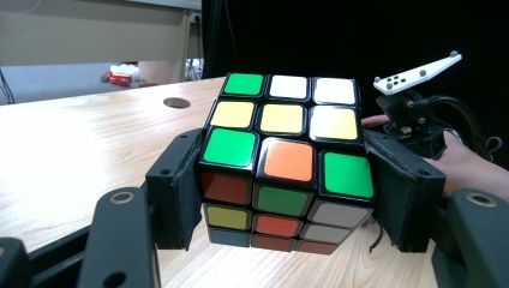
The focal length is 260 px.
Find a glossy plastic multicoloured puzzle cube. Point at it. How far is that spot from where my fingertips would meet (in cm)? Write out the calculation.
Where the fingertips would meet: pixel (276, 161), depth ≈ 11.4 cm
Glossy plastic multicoloured puzzle cube: pixel (283, 171), depth ≈ 8.3 cm
Forward = object depth − fingertip depth = 8.3 − 11.4 = -3.1 cm
Right of the fingertips ≈ 0.0 cm
Down from the fingertips ≈ 0.1 cm
Distance = √(forward² + right² + down²) = √((-3.1)² + 0.0² + 0.1²) = 3.1 cm
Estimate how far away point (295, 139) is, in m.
0.092
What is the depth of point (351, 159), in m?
0.087
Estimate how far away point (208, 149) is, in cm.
9.1
